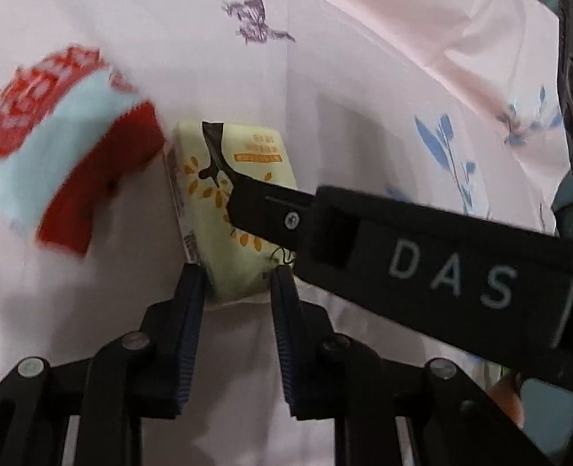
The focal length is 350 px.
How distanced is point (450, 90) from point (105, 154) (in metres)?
0.471

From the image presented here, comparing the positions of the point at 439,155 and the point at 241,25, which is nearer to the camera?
the point at 241,25

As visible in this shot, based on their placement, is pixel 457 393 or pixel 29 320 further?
pixel 29 320

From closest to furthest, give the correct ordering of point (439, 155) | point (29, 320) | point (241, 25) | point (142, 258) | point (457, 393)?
point (457, 393), point (29, 320), point (142, 258), point (241, 25), point (439, 155)

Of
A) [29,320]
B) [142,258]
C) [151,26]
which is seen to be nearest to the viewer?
[29,320]

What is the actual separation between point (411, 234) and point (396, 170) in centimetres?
20.8

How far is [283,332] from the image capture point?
9.1 cm

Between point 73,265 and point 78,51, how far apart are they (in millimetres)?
76

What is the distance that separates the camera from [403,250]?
0.159ft

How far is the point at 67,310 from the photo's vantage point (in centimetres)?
10.1

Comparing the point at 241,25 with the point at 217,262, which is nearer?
the point at 217,262

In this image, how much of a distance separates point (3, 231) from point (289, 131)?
15.0 centimetres

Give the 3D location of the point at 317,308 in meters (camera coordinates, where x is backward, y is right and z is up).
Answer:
(-0.103, 0.010, -0.023)

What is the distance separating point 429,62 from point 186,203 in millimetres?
417

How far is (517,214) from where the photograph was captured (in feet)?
1.281

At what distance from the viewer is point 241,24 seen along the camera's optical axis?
0.198 metres

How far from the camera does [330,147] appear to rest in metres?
0.206

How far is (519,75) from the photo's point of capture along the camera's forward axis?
40.6cm

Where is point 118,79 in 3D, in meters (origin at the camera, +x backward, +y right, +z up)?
(-0.100, -0.056, 0.051)

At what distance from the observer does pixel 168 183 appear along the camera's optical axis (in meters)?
0.138

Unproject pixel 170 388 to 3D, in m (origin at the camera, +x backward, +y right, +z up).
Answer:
(-0.068, -0.024, -0.034)

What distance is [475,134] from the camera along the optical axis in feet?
1.255

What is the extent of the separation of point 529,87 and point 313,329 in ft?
1.801
